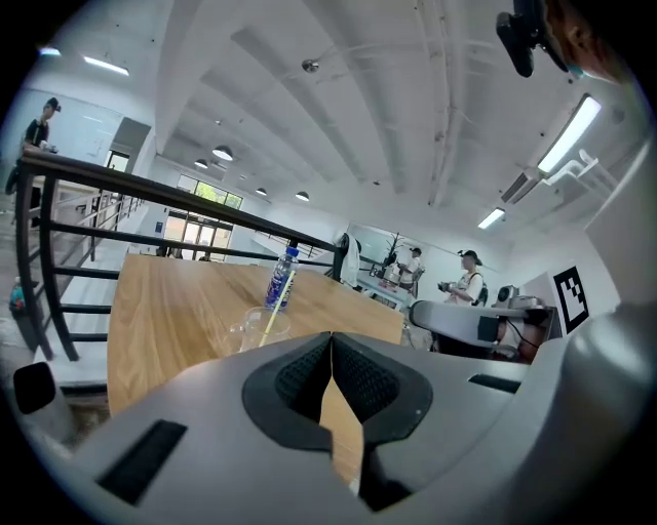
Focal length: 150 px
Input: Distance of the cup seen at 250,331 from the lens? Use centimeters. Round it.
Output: 25 cm
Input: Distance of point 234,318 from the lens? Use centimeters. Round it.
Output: 36 cm
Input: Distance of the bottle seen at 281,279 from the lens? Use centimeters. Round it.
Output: 45 cm
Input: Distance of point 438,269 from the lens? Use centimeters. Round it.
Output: 427 cm
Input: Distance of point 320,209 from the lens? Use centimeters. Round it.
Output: 622 cm
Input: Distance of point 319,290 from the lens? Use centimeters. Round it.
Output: 85 cm
